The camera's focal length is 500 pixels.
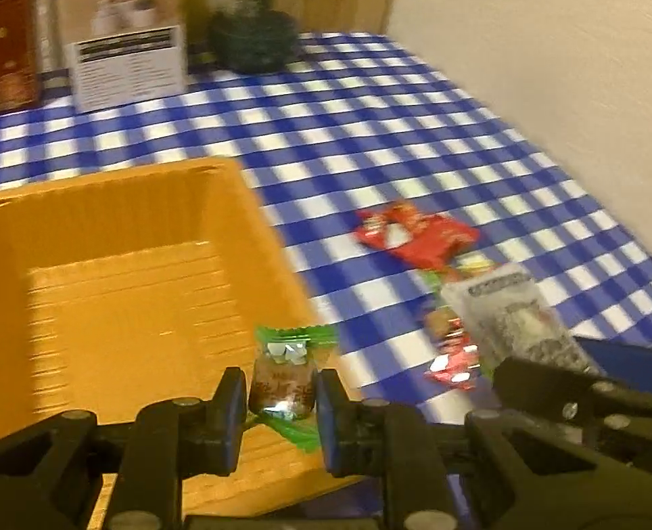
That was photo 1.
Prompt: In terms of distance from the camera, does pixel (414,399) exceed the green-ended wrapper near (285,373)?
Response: yes

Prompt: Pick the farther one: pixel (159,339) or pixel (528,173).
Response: pixel (528,173)

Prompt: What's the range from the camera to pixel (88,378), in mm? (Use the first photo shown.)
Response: 309 mm

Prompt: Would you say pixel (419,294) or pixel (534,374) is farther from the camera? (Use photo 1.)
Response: pixel (419,294)

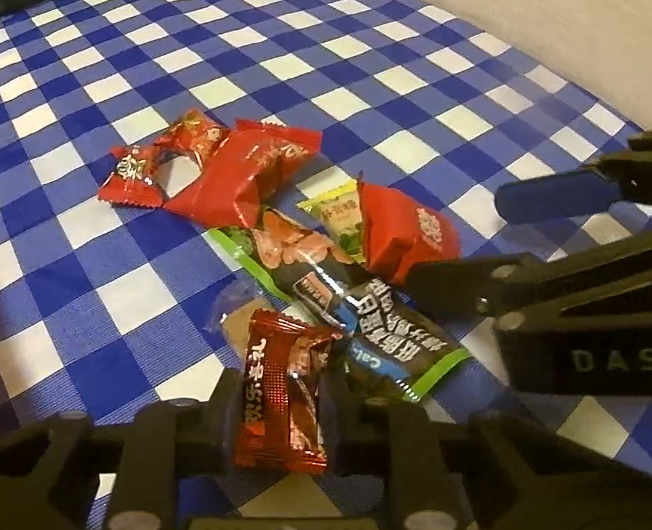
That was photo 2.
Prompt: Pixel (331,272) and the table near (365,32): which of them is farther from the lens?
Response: the table near (365,32)

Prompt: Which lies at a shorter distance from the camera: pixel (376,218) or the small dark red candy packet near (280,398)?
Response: the small dark red candy packet near (280,398)

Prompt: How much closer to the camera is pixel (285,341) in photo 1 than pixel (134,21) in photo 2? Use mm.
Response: 205 mm

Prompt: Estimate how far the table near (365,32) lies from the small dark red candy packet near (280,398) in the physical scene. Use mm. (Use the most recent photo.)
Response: 318 mm

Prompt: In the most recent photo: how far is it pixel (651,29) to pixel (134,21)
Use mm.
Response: 410 mm

